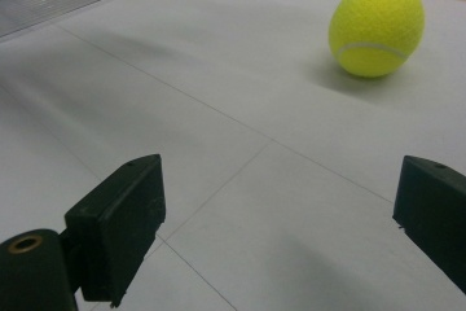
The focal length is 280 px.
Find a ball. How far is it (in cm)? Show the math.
Location: (376, 35)
Edges: (329, 38), (421, 38)
Size in the image = 421 − 329 = 92 px
True size ≈ 6.2 cm
Distance from the camera = focal length × true size / size in the image = 280 × 6.2 / 92 = 18.9 cm
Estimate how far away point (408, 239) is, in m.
0.142
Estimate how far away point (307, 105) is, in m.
0.214
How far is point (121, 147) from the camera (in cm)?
19.6
